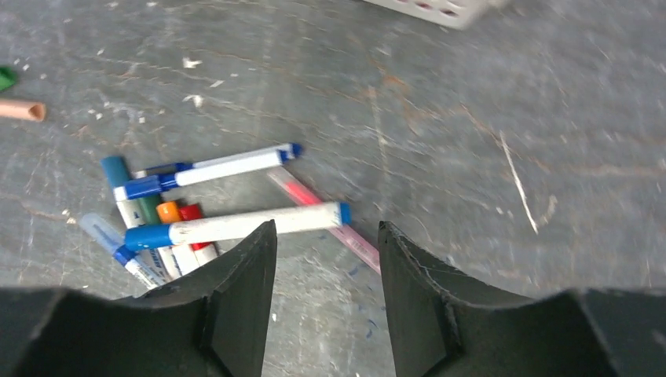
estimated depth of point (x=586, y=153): 0.214 metres
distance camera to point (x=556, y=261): 0.222 metres
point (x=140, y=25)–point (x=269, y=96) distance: 0.099 metres
